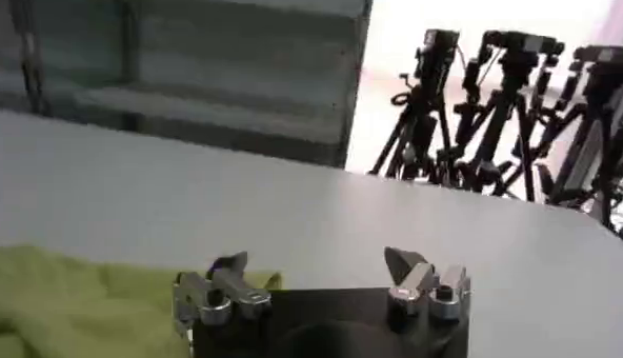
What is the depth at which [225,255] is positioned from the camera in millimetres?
347

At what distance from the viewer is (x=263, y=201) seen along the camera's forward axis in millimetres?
464

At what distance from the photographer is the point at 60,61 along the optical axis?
1132 mm

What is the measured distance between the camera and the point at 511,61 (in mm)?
1097

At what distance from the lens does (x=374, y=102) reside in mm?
1517

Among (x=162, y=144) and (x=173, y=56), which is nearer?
(x=162, y=144)

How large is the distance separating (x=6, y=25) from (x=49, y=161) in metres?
1.51

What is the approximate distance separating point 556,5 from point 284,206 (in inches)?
60.57

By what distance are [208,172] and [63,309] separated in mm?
296

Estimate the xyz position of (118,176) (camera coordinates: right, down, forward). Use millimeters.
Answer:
(-267, -4, 478)

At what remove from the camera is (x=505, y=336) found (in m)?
0.29

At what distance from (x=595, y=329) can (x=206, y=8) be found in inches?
57.56

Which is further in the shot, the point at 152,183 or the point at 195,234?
the point at 152,183

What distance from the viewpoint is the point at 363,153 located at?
156.8cm

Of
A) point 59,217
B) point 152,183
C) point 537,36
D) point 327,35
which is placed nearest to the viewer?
point 59,217

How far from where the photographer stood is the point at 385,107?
152.2 cm

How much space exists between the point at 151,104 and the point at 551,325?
46.56 inches

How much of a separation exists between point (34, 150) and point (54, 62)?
0.80 m

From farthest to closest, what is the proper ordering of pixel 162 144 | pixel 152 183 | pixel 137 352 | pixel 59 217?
1. pixel 162 144
2. pixel 152 183
3. pixel 59 217
4. pixel 137 352

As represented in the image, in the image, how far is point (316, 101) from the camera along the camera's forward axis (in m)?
1.41

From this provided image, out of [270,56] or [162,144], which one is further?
[270,56]

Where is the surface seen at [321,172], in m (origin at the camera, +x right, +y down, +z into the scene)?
(0.017, -0.011, 0.592)

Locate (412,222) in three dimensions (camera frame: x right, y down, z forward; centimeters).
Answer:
(13.4, 5.8, 46.4)
